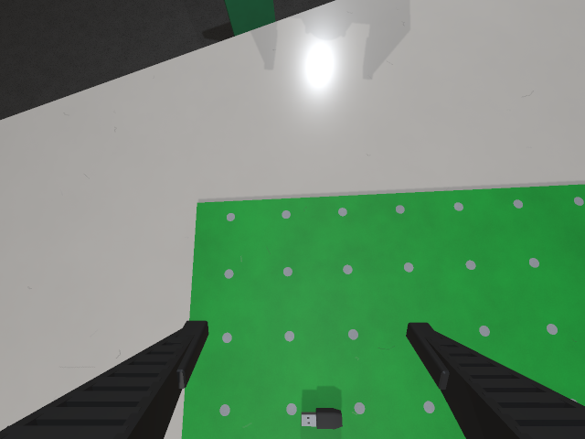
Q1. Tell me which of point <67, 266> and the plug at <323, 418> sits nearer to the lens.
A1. the plug at <323, 418>

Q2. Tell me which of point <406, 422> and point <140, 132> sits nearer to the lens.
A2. point <406, 422>

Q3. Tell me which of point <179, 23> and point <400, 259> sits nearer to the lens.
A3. point <400, 259>

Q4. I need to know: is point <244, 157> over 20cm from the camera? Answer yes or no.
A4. yes

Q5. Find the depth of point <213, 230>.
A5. ~25.4cm

